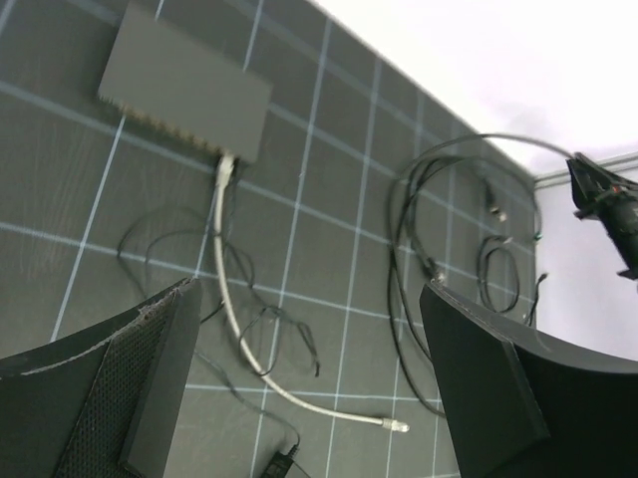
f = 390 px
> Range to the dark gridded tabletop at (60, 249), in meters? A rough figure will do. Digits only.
0.32
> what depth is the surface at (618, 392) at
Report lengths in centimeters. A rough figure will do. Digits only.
5
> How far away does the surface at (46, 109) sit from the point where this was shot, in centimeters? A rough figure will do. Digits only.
33
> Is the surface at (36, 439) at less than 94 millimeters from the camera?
Yep
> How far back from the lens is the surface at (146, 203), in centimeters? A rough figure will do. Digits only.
37
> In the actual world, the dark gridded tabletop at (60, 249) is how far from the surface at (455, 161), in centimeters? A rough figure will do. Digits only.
63
